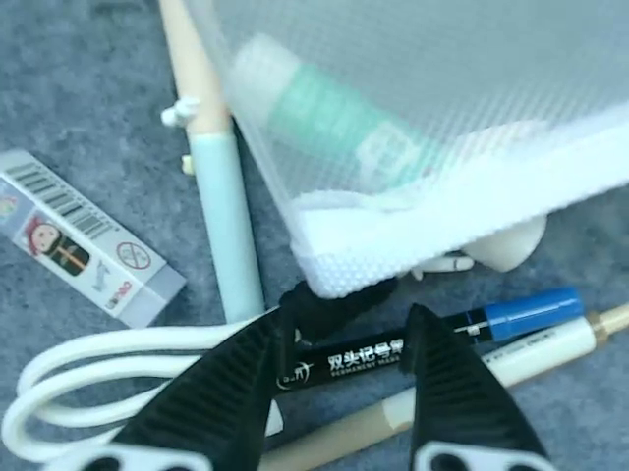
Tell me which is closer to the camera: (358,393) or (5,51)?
(5,51)

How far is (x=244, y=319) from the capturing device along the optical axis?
0.131 m

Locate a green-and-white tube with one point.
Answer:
(324, 112)

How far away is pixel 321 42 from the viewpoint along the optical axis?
0.109m

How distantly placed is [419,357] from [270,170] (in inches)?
2.38

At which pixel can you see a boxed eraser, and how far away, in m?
[84,250], 0.118 m

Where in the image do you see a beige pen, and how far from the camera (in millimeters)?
[521, 362], 125 millimeters

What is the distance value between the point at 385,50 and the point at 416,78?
10mm

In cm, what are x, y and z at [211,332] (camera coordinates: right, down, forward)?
(-3.3, 2.7, 12.7)

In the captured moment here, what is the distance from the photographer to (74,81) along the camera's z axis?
119 millimetres

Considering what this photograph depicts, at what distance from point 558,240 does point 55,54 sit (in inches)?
5.65

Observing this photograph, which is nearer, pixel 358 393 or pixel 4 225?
pixel 4 225

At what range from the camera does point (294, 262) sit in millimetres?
131

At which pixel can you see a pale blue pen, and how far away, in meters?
(228,221), 0.120 meters

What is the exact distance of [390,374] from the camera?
14.1cm

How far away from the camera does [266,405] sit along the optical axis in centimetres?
10.6

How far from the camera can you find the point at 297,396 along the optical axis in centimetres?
14.8

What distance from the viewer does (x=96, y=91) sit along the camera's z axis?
0.391 feet

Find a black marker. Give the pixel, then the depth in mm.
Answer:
(364,354), 128 mm

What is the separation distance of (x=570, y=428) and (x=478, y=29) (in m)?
0.124

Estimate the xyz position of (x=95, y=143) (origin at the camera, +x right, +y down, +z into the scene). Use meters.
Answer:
(-0.064, -0.026, 0.124)
